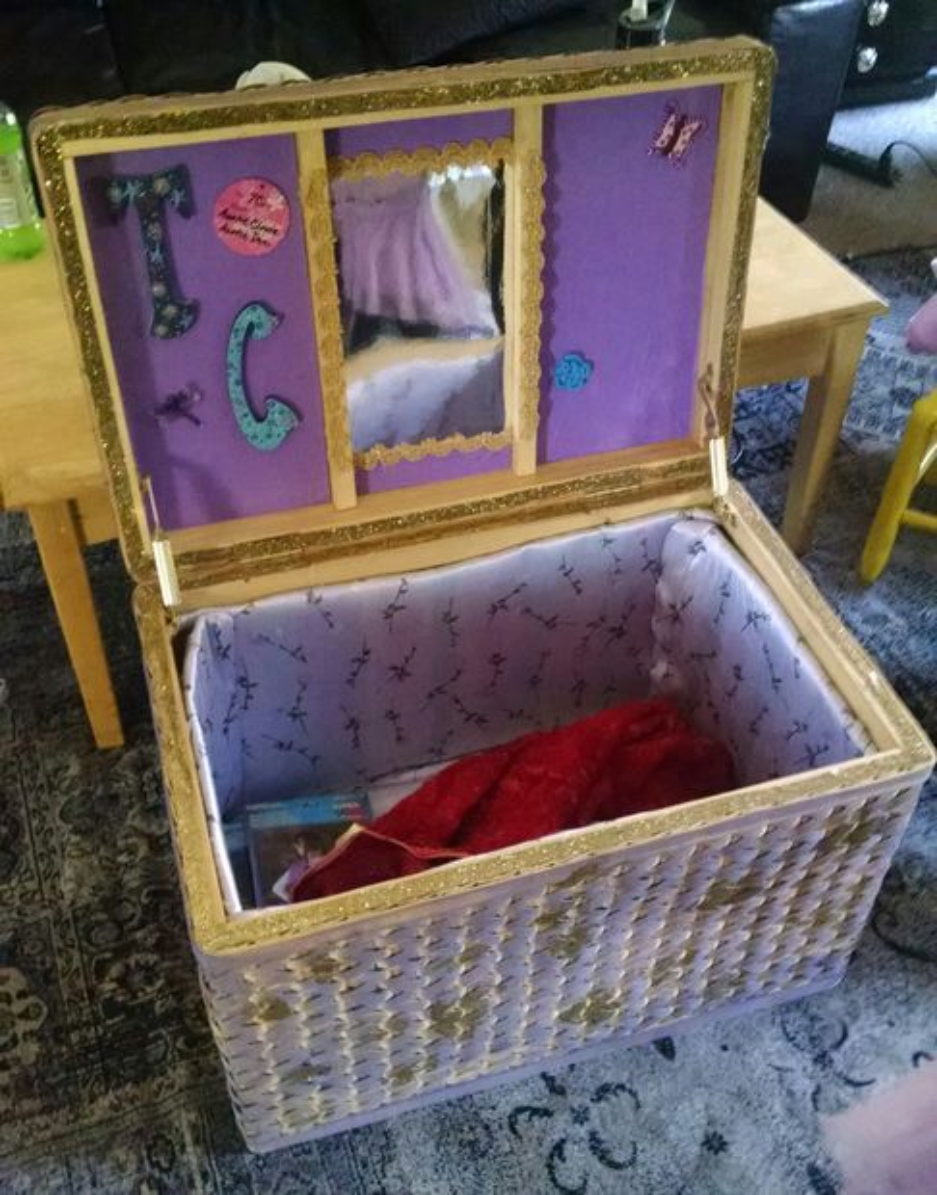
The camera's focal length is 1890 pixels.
Determine whether the red satin cloth at pixel column 533, row 795 or the pink round badge at pixel column 251, row 216 is closer to the camera. Tell me briefly. Answer: The pink round badge is closest.
Measure the white wicker trunk at pixel column 465, row 502 to the pink round badge at pixel column 251, row 216, straight line. I need it in feet. Tell me briefly. Answer: My estimate is 1.2 ft.
What's the z-distance of the white wicker trunk at pixel column 465, row 502 from the camera (feet)? Tell me briefly. Answer: It's 5.9 ft away.
